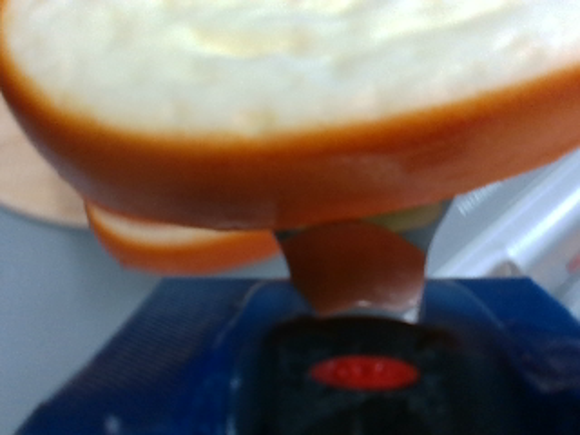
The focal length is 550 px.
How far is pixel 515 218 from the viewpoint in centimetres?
18.4

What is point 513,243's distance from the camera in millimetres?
183

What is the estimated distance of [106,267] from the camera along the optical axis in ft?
0.60

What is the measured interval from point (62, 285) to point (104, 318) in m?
0.02

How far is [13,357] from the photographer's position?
174mm

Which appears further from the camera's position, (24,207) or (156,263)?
(24,207)

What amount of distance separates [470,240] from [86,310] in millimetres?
126

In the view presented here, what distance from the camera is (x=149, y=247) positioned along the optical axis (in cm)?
15.0

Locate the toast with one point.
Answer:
(290, 100)

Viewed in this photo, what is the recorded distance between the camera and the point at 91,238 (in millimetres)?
187

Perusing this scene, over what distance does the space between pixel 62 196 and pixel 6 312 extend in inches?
1.64

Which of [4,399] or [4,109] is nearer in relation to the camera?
[4,399]

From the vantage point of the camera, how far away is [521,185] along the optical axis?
0.19m

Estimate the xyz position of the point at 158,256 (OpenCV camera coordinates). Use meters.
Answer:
(-0.038, 0.011, 0.151)

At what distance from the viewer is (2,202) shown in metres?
0.18

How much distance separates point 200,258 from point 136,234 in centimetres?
1.8

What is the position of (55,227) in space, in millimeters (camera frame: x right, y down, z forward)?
(-83, 4, 189)
